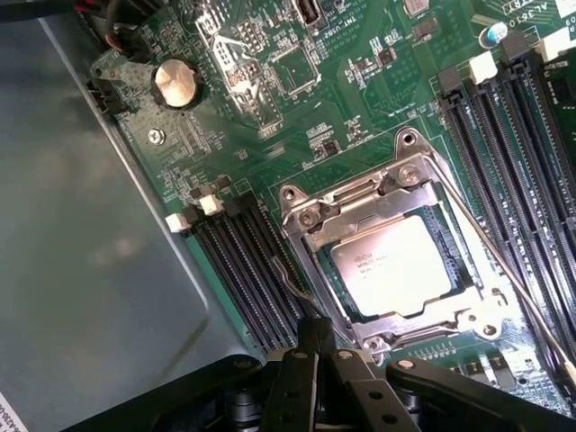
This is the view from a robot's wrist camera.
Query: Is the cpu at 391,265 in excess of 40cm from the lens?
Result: nope
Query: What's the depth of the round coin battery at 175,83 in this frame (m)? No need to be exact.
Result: about 0.15m
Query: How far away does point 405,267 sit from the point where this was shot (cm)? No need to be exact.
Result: about 15cm
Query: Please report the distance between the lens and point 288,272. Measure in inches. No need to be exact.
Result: about 7in
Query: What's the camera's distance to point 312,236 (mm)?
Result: about 159mm
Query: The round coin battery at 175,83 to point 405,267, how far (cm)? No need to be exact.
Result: about 13cm
